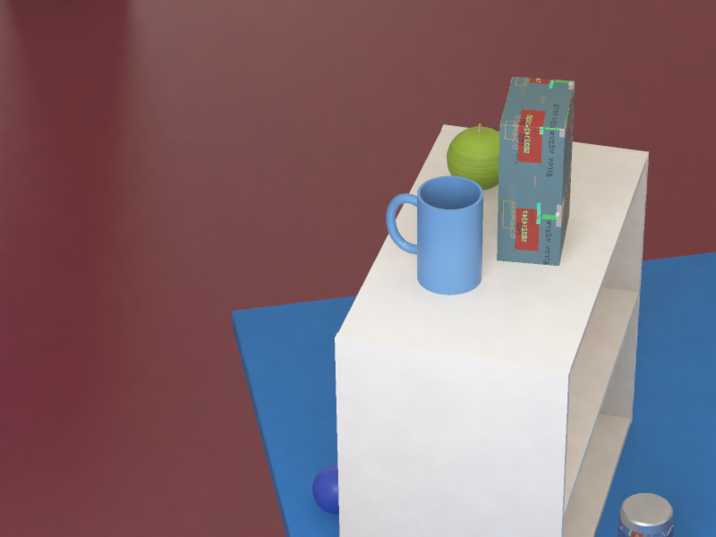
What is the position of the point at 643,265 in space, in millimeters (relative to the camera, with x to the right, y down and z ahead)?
(374, -4, 3088)

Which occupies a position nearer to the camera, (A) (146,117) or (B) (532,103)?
(B) (532,103)

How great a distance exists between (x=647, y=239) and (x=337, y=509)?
2.176 metres

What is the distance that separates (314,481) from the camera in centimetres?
266.3

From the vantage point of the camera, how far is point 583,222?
249.0 cm

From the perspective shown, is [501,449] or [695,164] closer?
[501,449]

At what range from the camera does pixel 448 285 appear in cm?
237.5

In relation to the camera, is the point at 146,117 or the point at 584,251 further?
the point at 146,117

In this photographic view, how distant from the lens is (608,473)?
2716mm

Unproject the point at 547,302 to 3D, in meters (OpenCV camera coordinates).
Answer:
(0.190, 0.035, 2.367)

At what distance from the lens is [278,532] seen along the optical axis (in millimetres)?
3985

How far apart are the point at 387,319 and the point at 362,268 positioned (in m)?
2.300

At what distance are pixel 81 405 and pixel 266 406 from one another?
1.495 m

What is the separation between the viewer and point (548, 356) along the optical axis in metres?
2.292

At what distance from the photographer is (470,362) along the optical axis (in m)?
2.291

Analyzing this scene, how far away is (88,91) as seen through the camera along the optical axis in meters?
5.244

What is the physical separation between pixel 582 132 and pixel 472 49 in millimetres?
434
